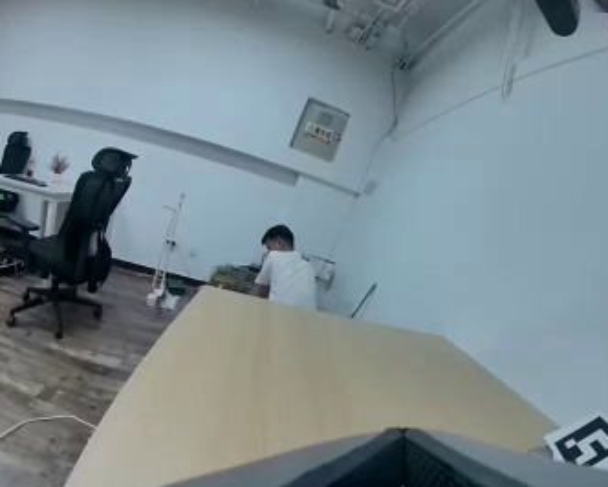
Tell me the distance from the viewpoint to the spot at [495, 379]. ~70.4 cm.
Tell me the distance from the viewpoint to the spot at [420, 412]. ~47.6 cm.
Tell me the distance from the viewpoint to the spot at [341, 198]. ~301.2 cm.
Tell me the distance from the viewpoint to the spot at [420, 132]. ~210.1 cm.
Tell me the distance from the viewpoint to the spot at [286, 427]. ~38.9 cm.
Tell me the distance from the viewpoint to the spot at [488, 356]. ~81.7 cm.
